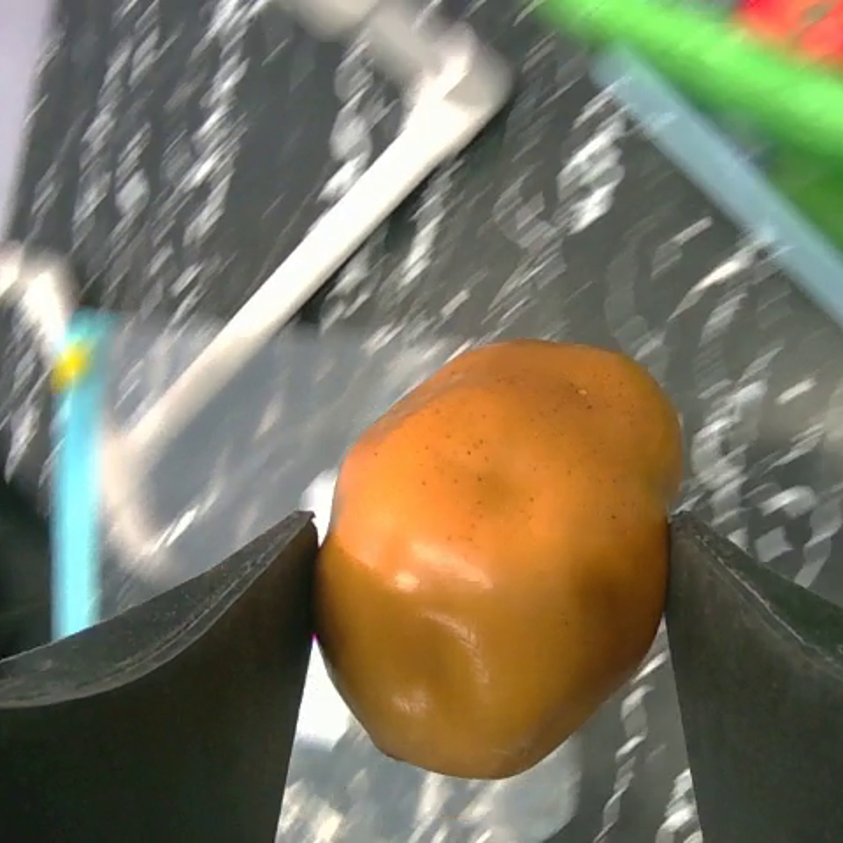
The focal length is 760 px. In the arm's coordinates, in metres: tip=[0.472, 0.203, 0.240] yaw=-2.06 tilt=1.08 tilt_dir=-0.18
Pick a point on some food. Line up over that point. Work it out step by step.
Food: pixel (492, 554)
Spot straight below the gripper: (492, 526)
Error right in the image: about 0.017 m
Error up in the image: about -0.004 m
Image right, in the arm's axes = (cos(yaw), sin(yaw)) = (cos(-2.06), sin(-2.06)) = (-0.470, -0.883)
Image up, in the arm's axes = (-sin(yaw), cos(yaw)) = (0.883, -0.470)
Move = error right * image right + error up * image up = 0.017 * (-0.470, -0.883) + (-0.004) * (0.883, -0.470) = (-0.012, -0.013) m
Target = tip + move = (0.472, 0.203) + (-0.012, -0.013) = (0.460, 0.190) m
Distance to move = sqrt((-0.012)^2 + (-0.013)^2) = 0.018 m
Lined up before moving (within 0.02 m)? 0.018 < 0.02, so yes
